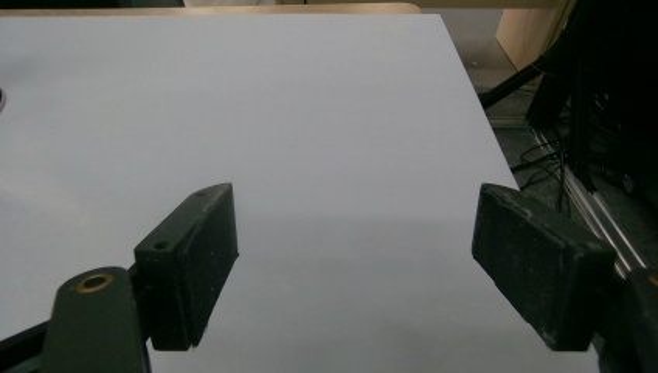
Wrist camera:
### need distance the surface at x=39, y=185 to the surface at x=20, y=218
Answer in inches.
1.0 inches

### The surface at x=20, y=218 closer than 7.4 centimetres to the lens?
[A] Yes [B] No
[B] No

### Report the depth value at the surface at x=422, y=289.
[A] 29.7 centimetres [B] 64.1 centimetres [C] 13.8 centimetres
[C] 13.8 centimetres

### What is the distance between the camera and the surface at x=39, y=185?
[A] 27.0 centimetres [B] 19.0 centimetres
[B] 19.0 centimetres

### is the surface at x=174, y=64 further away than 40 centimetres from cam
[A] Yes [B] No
[B] No

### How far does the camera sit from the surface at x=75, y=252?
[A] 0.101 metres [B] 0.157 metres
[B] 0.157 metres

